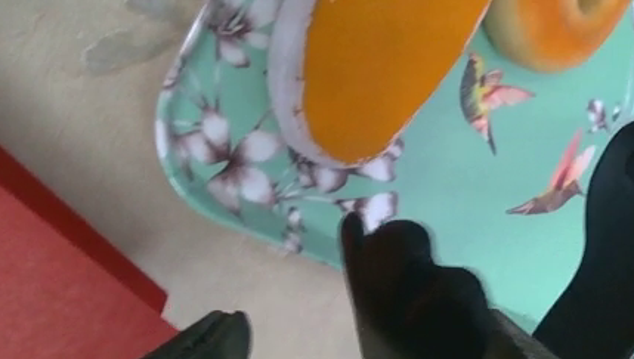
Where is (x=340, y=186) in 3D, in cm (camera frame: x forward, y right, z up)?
(30.4, 1.2, -0.4)

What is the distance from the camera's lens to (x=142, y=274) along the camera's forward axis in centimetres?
27.2

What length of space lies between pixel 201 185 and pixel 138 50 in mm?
57

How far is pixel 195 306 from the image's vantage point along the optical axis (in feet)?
0.96

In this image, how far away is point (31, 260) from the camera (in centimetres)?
19.1

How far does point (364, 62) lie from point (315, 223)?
0.301ft

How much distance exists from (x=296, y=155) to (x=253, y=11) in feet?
0.21

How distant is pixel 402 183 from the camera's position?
1.047 ft

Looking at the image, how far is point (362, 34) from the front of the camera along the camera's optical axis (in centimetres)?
23.9

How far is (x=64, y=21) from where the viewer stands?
9.38 inches

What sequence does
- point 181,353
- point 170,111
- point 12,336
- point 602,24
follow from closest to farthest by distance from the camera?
point 181,353 → point 12,336 → point 170,111 → point 602,24

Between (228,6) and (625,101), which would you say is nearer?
(228,6)

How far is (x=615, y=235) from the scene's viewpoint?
0.15 m

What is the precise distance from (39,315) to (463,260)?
9.02 inches

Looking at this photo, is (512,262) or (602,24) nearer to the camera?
(602,24)

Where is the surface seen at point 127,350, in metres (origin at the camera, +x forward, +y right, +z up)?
(0.213, -0.061, -0.056)

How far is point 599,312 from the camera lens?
15.2cm

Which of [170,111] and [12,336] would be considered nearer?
[12,336]

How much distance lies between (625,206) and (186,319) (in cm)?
20.7

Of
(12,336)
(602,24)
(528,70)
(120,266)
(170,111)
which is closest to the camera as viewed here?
(12,336)

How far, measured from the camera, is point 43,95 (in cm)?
24.2

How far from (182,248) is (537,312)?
239 millimetres

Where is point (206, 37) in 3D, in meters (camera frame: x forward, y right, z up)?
(0.257, -0.042, 0.055)
